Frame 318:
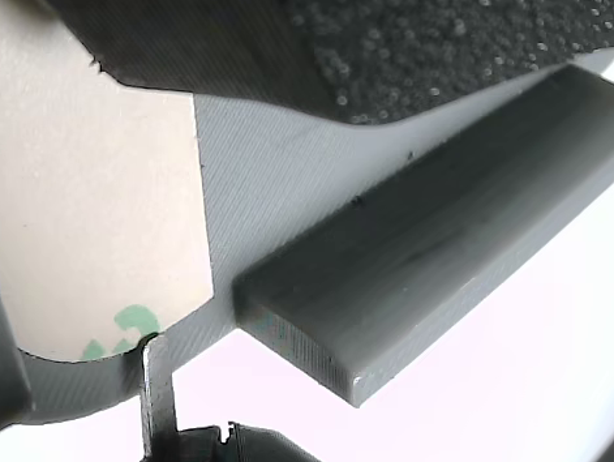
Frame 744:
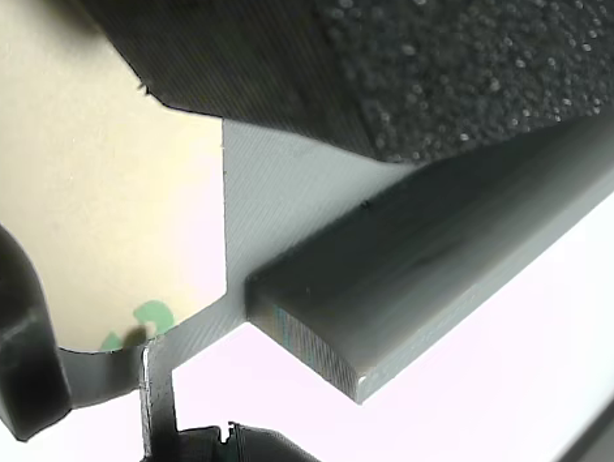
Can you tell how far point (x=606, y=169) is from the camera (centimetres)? 15.1
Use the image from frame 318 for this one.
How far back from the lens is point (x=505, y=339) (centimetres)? 36.0
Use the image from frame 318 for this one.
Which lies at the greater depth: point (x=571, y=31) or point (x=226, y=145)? point (x=226, y=145)
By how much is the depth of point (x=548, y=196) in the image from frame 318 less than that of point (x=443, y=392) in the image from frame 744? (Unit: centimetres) 23.9
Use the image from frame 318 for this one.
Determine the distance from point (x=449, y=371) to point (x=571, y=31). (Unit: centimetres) 27.7
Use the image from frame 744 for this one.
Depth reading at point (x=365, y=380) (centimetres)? 11.4
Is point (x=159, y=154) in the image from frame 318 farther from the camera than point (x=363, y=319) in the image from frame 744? No.
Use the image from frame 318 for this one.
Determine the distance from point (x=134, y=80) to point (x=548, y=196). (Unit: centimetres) 8.3
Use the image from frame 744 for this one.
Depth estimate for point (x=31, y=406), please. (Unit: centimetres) 6.8
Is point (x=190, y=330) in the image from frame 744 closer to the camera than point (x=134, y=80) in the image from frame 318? No.
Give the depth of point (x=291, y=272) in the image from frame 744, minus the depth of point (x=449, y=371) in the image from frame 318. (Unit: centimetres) -20.6
